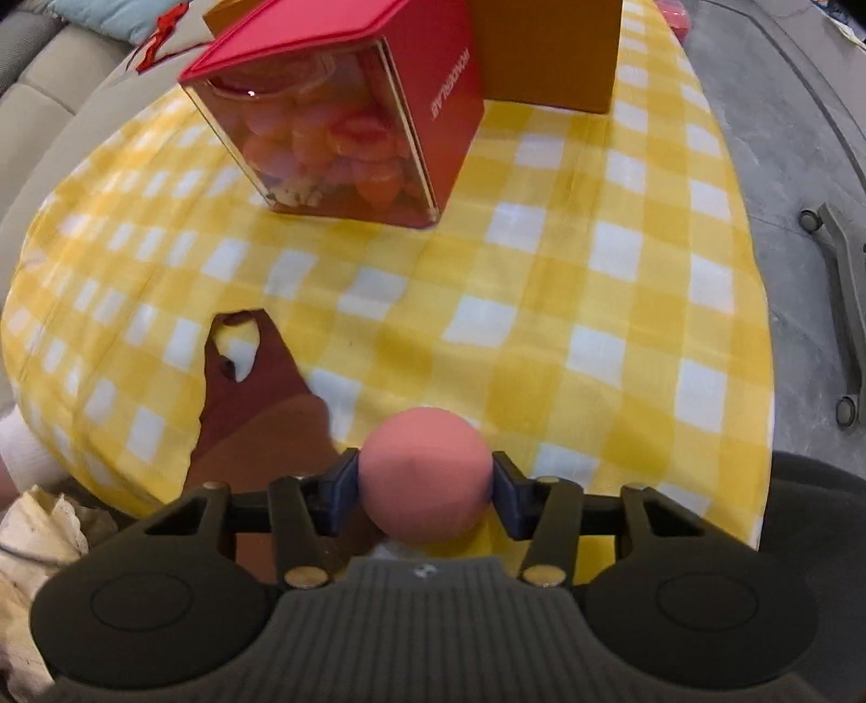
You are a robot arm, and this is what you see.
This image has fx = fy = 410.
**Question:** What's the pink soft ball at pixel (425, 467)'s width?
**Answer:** 4.4cm

